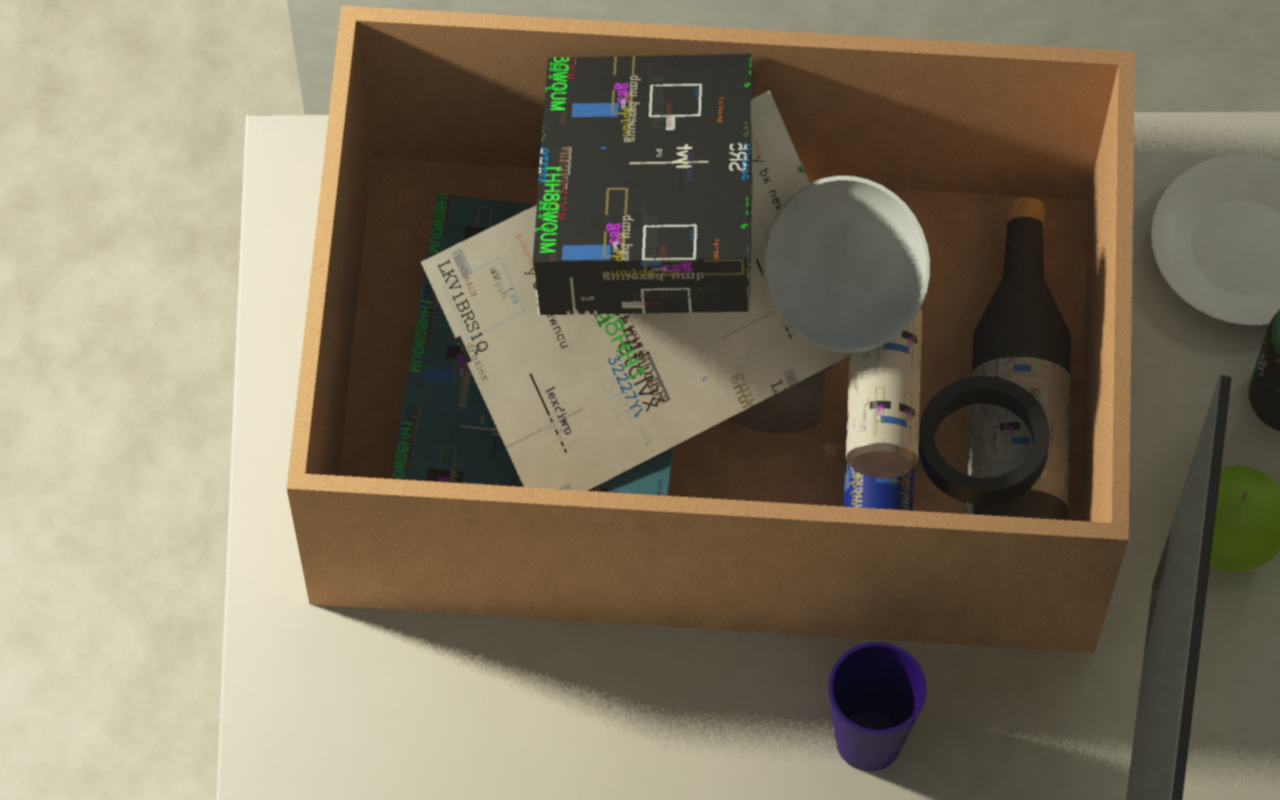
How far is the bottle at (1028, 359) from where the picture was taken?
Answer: The camera is 2.96 m from the bottle at (1028, 359).
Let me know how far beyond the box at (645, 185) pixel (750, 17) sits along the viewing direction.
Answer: Close to 0.85 m.
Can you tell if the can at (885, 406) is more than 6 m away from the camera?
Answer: No.
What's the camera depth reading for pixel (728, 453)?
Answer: Close to 3.01 m.
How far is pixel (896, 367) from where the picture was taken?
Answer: That's 2.88 m.
